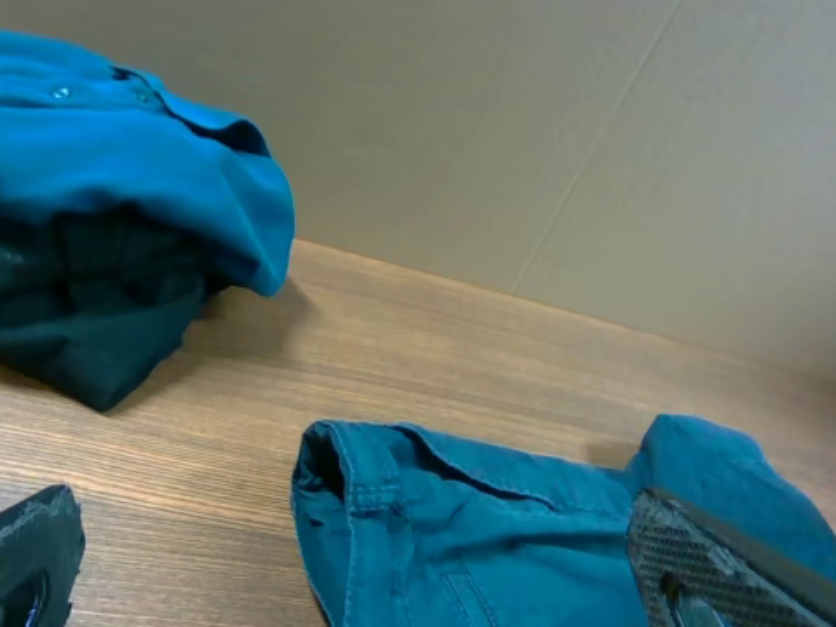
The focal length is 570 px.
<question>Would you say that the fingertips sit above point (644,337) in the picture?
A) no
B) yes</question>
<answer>A</answer>
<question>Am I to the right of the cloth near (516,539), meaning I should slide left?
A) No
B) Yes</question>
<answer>A</answer>
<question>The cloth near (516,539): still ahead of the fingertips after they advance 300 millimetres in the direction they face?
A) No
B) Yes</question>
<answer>A</answer>
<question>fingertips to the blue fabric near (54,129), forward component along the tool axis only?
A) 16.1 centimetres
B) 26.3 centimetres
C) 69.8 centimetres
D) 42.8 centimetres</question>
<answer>B</answer>
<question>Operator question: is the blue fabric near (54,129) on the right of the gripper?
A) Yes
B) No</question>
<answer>B</answer>
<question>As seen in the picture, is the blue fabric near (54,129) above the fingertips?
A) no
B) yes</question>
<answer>B</answer>
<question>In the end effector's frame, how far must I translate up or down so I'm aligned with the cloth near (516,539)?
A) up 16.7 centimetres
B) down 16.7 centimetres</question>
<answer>B</answer>
